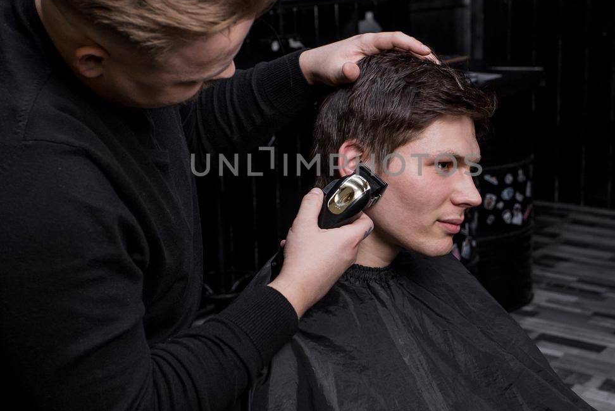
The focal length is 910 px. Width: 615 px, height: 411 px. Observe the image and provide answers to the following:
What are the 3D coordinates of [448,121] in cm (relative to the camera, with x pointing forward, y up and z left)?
(151, 14, -23)

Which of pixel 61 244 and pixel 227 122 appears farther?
pixel 227 122

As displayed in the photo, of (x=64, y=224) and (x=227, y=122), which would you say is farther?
(x=227, y=122)

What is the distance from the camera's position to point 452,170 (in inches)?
59.6

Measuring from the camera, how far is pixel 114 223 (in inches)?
36.8

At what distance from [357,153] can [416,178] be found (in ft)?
0.37

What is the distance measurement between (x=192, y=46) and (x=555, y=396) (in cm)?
91

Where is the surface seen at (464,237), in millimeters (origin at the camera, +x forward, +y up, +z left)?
(3377, -117, -581)

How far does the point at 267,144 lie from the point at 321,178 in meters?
1.88

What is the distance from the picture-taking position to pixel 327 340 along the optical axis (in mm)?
1511

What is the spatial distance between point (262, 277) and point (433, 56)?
488 mm

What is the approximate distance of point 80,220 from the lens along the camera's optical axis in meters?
0.90

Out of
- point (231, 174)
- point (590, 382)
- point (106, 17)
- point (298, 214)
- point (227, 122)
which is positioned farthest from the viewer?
point (231, 174)

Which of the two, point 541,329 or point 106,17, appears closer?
point 106,17

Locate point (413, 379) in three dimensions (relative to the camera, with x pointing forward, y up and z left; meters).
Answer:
(1.47, -0.28, -0.17)

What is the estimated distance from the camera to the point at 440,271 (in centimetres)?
173

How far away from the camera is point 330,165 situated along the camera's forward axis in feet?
5.17

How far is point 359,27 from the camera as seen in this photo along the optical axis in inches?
163

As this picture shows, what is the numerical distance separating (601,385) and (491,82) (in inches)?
44.0

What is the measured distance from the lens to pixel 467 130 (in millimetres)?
1531

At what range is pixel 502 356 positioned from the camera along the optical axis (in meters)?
1.55

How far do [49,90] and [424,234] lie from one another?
763 millimetres

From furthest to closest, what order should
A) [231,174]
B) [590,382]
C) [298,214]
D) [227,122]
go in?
1. [231,174]
2. [590,382]
3. [227,122]
4. [298,214]
